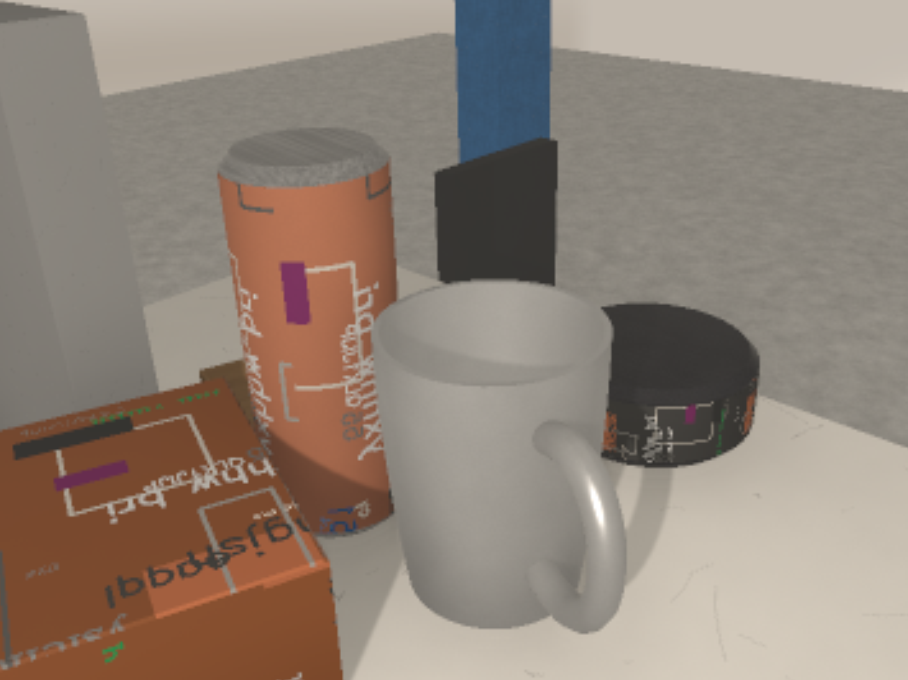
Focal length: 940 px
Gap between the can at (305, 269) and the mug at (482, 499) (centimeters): 0.7 cm
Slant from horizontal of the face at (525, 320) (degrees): 89°
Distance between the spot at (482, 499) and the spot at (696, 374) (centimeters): 13.1 cm
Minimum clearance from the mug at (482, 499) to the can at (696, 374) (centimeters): 4.1 cm
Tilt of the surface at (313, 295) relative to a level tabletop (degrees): 90°
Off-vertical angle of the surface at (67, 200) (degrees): 0°
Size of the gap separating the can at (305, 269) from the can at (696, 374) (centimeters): 6.7 cm
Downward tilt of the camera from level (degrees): 27°
